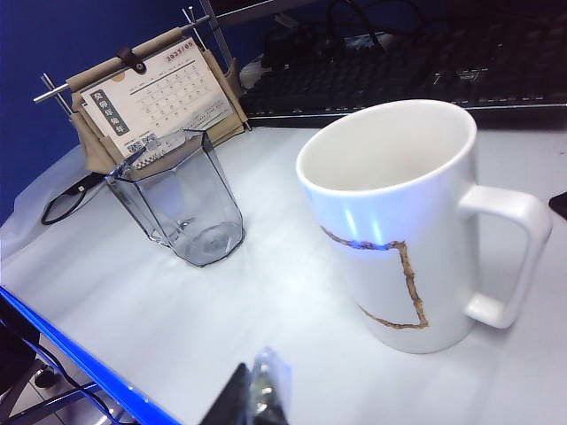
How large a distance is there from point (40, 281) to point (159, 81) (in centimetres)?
28.3

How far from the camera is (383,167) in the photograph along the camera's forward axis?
0.22 metres

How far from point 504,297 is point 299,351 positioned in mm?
129

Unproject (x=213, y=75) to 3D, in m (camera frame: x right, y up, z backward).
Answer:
(-0.104, 0.187, -0.556)

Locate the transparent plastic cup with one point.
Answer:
(182, 199)

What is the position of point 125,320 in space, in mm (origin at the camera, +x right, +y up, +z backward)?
(-139, -92, -344)

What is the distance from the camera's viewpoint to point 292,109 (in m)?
0.53

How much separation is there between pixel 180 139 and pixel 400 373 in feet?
0.83

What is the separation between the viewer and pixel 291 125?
1.764ft

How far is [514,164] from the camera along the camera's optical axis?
33.3 centimetres

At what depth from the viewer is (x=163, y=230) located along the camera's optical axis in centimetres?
33.8

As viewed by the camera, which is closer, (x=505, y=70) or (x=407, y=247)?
(x=407, y=247)

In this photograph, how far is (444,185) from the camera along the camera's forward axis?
159mm

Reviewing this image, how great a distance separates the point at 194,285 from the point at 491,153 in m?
0.28

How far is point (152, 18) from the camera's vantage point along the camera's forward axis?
0.74 meters

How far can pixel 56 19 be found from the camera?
2.009 feet

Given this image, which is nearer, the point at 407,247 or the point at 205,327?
the point at 407,247

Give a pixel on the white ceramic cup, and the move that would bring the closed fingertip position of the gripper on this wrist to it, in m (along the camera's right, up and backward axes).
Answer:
(398, 221), offset (0.054, 0.033, -0.071)

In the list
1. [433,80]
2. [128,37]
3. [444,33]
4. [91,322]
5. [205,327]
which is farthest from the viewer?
[128,37]
